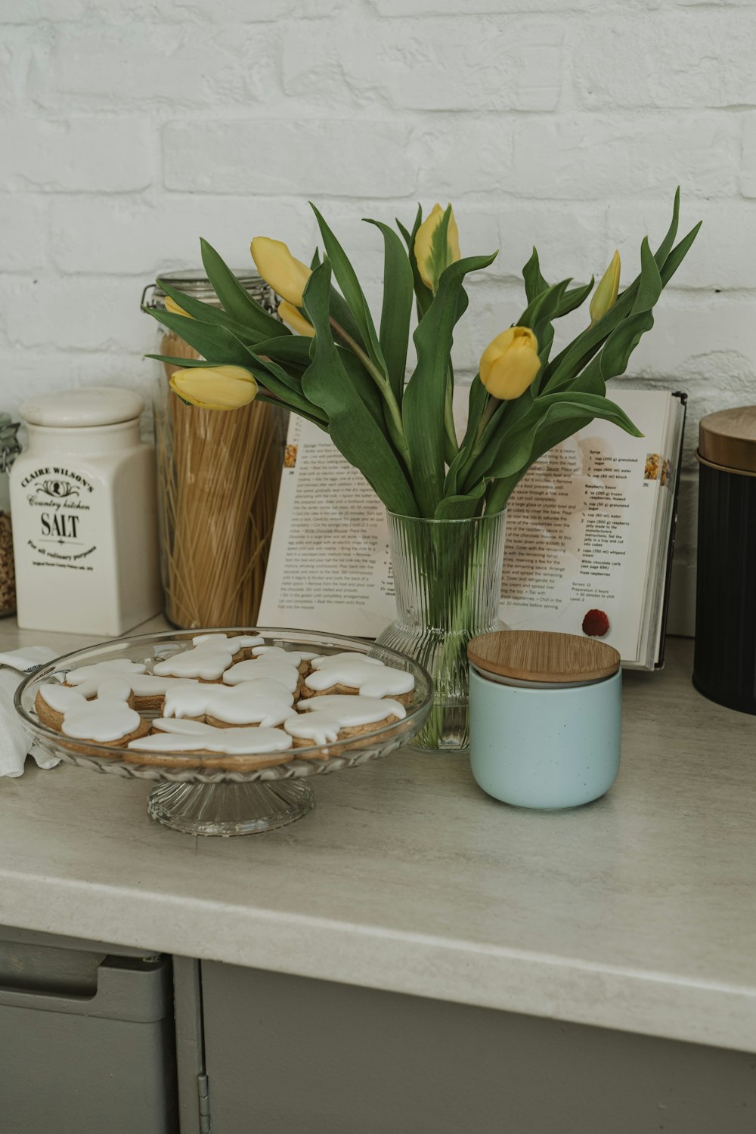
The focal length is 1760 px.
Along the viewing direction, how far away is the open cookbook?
around 1.49 metres
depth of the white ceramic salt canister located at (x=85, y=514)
around 1.57 metres
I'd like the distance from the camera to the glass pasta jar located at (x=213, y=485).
around 1.56 metres
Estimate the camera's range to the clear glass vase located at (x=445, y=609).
around 1.35 metres
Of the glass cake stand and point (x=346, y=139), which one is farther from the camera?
point (x=346, y=139)
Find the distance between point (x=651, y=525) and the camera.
around 1.46 metres
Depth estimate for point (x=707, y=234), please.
around 1.52 metres
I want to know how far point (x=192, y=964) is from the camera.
around 1.20 metres
